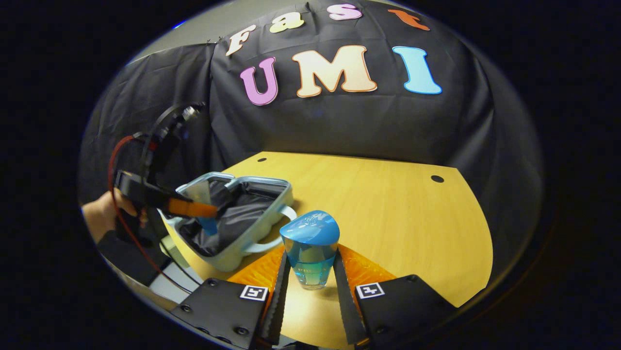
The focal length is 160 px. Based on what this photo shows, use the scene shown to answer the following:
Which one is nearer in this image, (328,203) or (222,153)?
(328,203)

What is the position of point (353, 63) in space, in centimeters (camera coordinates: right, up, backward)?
(19.1, 58.3, -49.5)

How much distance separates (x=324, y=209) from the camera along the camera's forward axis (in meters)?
0.418

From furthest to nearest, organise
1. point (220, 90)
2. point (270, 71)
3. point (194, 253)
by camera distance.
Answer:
point (220, 90)
point (270, 71)
point (194, 253)

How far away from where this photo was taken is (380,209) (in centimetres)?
38.7

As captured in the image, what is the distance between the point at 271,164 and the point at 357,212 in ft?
1.686

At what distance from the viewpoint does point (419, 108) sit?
482 mm

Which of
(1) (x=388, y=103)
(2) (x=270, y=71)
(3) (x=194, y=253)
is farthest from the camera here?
(2) (x=270, y=71)

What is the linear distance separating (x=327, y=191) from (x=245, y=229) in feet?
0.919

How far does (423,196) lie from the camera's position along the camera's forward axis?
15.68 inches

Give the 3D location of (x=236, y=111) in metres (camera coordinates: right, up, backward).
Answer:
(-0.480, 0.489, -0.830)

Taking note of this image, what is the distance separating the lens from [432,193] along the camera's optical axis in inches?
15.81

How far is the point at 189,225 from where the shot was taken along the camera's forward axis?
1.038 ft

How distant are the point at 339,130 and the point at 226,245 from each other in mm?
671

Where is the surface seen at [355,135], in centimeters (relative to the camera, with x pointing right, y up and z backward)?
(20.6, 22.5, -66.5)

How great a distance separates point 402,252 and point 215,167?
1.173 metres

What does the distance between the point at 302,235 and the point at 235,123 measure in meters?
1.035

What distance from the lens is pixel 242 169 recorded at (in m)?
0.737

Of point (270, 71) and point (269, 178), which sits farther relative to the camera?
point (270, 71)

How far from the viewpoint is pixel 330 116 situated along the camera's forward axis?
66.4cm

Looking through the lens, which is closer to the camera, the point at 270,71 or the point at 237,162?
the point at 270,71

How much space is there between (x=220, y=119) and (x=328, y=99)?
0.744m

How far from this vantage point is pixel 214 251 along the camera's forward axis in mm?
284
